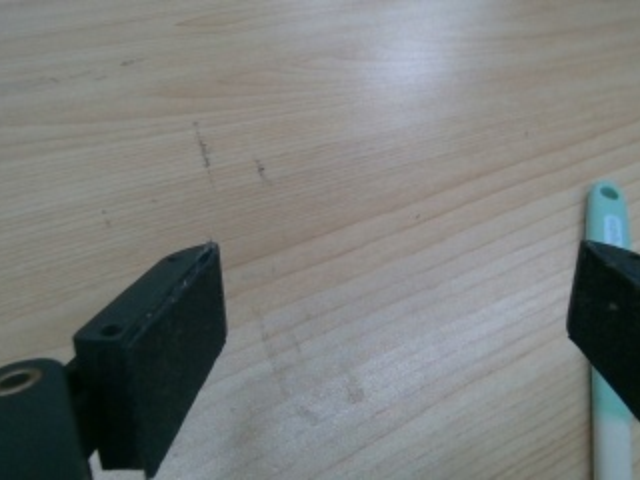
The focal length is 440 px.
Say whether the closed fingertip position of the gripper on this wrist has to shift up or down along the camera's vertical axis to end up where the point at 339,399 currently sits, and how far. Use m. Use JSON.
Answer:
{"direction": "down", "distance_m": 0.044}

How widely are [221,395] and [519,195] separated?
15.2 cm

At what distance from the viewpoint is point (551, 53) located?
0.263 meters

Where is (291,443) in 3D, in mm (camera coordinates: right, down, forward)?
(-9, 62, 133)

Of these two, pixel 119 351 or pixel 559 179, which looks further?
pixel 559 179

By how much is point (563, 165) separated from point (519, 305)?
88 millimetres

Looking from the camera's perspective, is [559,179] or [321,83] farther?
[321,83]

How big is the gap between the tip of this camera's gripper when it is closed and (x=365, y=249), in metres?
0.061

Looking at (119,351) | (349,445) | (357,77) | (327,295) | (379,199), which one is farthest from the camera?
(357,77)

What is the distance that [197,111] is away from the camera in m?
0.213

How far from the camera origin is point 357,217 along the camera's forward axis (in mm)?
182

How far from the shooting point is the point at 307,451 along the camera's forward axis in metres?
0.132

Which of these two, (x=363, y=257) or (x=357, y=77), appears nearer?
(x=363, y=257)

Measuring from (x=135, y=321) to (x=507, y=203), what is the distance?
16.9 centimetres

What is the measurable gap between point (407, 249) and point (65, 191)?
0.460 feet

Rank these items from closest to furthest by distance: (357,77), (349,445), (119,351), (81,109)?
(119,351)
(349,445)
(81,109)
(357,77)

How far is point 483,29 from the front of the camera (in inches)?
10.68

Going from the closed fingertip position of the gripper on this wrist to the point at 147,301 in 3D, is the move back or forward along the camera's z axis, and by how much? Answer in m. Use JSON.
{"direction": "back", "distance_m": 0.037}

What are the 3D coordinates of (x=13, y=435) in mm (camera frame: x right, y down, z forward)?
(-37, 23, 55)

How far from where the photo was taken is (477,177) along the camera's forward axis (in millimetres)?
199

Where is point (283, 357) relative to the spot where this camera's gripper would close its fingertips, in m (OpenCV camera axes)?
(-0.030, 0.032, 0.036)

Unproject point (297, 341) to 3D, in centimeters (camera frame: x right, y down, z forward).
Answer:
(-0.8, 3.5, 15.1)

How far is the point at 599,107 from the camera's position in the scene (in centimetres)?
23.6

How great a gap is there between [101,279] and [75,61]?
0.438 ft

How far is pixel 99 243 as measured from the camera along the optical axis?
170 millimetres

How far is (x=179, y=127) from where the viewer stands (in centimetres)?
20.6

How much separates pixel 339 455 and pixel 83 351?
0.092 metres
